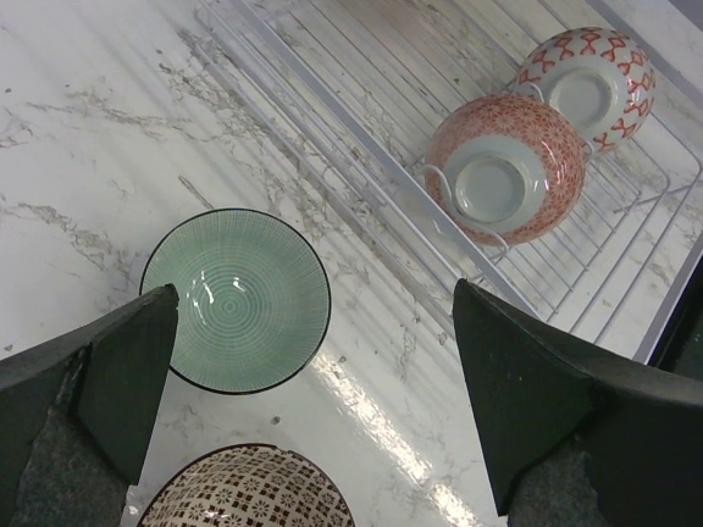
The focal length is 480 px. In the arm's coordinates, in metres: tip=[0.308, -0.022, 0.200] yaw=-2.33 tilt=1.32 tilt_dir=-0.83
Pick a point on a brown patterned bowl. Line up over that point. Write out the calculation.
Brown patterned bowl: at (265, 484)
Going straight down, the gripper lands at: (254, 371)
Offset right in the picture ≈ 0.008 m
Offset up in the picture ≈ -0.060 m
Picture right, in the arm's axes = (cos(yaw), sin(yaw)) = (cos(-2.33), sin(-2.33)) = (-0.688, -0.725)
Picture up, in the arm's axes = (-sin(yaw), cos(yaw)) = (0.725, -0.688)
Move = offset right × picture right + offset up × picture up = 0.008 × (-0.688, -0.725) + (-0.060) × (0.725, -0.688) = (-0.049, 0.035) m
Target = tip + move = (0.308, -0.022) + (-0.049, 0.035) = (0.259, 0.013) m
Length of the move = √((-0.049)² + 0.035²) = 0.060 m
Lined up before moving (within 0.02 m)? 0.060 ≥ 0.02, so no
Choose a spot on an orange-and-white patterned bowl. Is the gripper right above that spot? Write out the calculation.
Orange-and-white patterned bowl: at (505, 157)
Going straight down, the gripper lands at: (254, 371)
Offset right in the picture ≈ 0.148 m
Offset up in the picture ≈ 0.129 m
Picture right, in the arm's axes = (cos(yaw), sin(yaw)) = (cos(-2.33), sin(-2.33)) = (-0.688, -0.725)
Picture up, in the arm's axes = (-sin(yaw), cos(yaw)) = (0.725, -0.688)
Move = offset right × picture right + offset up × picture up = 0.148 × (-0.688, -0.725) + 0.129 × (0.725, -0.688) = (-0.008, -0.196) m
Target = tip + move = (0.308, -0.022) + (-0.008, -0.196) = (0.300, -0.218) m
Length of the move = √((-0.008)² + (-0.196)²) = 0.196 m
Lined up (within 0.02 m)? 0.196 ≥ 0.02, so no
